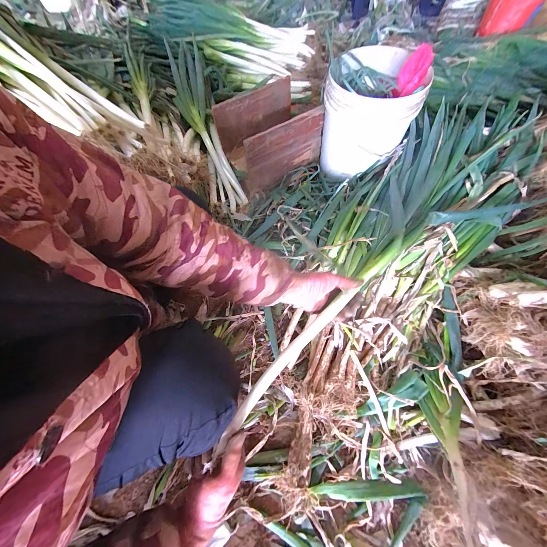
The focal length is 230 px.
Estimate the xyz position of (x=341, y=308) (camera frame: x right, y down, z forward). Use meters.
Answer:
(0.144, 0.075, 0.490)

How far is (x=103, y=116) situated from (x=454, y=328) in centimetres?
109.2

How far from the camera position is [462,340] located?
0.593m

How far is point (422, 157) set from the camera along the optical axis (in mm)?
720

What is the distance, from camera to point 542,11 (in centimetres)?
121.0

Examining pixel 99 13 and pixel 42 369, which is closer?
pixel 42 369

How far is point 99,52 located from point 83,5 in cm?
139.1

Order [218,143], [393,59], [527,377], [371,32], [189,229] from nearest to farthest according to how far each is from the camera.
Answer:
1. [189,229]
2. [527,377]
3. [393,59]
4. [218,143]
5. [371,32]

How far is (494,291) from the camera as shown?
0.494 metres

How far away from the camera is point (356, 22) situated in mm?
1329

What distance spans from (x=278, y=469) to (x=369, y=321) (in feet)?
1.421

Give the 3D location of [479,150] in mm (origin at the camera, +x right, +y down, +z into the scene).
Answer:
(597, -357, 673)

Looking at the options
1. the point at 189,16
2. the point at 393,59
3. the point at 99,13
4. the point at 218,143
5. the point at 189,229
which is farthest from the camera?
the point at 99,13

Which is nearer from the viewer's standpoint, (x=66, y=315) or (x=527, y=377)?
(x=66, y=315)

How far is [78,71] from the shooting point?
70.7 cm

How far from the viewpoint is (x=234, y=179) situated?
0.941 m

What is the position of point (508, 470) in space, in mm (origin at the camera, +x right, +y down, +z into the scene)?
(424, 355, 418)

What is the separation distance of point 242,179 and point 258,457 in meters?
0.924

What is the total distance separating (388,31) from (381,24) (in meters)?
0.056

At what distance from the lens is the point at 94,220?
0.761ft

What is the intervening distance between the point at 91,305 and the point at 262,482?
0.652 m

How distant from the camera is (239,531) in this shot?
0.559 meters

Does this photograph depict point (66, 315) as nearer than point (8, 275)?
No
